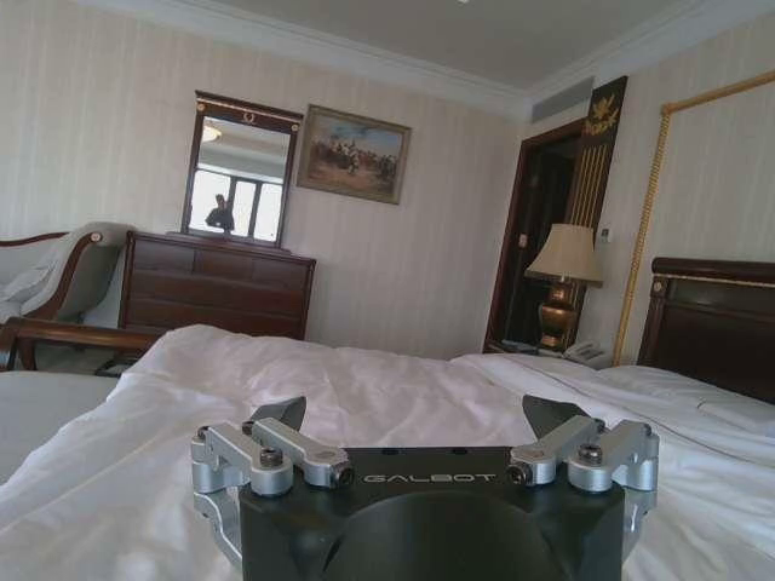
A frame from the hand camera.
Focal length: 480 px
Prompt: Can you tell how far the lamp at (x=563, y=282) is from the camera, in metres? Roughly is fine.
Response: 2.73 m

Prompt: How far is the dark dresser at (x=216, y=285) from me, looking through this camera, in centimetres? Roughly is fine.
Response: 302 cm

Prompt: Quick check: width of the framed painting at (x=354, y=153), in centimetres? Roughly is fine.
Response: 79 cm

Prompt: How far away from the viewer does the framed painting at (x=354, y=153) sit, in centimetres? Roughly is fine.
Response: 360 cm

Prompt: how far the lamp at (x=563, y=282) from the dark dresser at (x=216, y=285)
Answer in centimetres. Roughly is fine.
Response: 212 cm

